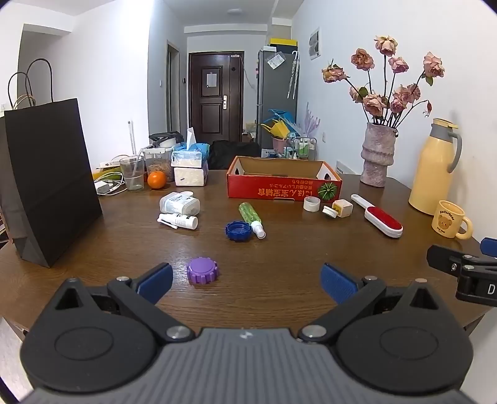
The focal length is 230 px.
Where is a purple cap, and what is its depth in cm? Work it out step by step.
Pixel: (202, 271)
Edge pixels: (187, 270), (218, 270)
Span in the image = 218 − 187 = 31 px
True span ≈ 5.2 cm
Distance from the camera = focal length × true span ÷ span in the image = 230 × 5.2 ÷ 31 = 38.6 cm
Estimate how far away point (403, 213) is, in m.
0.599
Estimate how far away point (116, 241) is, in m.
0.451
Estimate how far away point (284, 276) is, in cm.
38.0
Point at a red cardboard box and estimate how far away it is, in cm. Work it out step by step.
Pixel: (252, 177)
Edge pixels: (227, 176), (341, 182)
Span in the image = √((341 − 227)² + (182 − 176)²) = 114 px
True span ≈ 32.3 cm
Distance from the camera = focal length × true span ÷ span in the image = 230 × 32.3 ÷ 114 = 65.2 cm
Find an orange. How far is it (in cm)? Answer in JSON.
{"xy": [157, 178], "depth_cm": 70.4}
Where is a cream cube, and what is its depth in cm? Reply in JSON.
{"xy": [342, 206], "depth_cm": 56.0}
